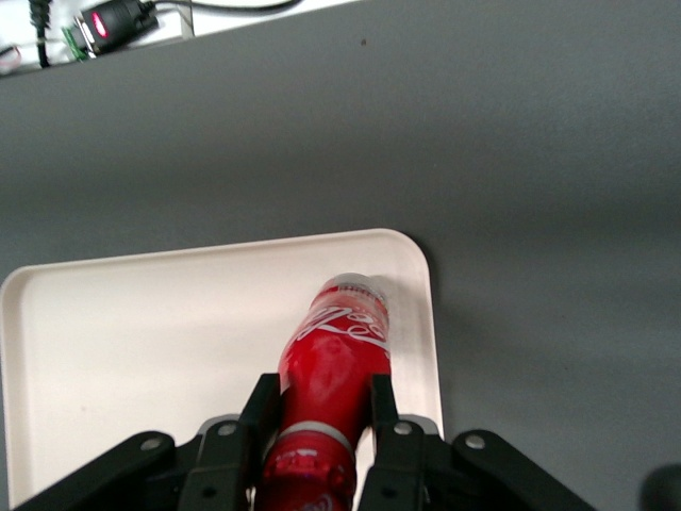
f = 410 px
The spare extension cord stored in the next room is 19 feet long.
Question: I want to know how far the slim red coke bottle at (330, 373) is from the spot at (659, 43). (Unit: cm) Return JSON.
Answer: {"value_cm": 31.5}

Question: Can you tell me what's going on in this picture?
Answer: A black two-fingered gripper is around a red bottle with white lettering over a cream-coloured tray on a grey surface.

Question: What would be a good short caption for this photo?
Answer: Gripper with a red bottle over a tray

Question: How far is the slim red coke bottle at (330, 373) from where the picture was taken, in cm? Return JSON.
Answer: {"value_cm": 14.6}

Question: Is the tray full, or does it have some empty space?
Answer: The tray has plenty of empty space.

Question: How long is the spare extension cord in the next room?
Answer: The spare extension cord is 19 feet long.

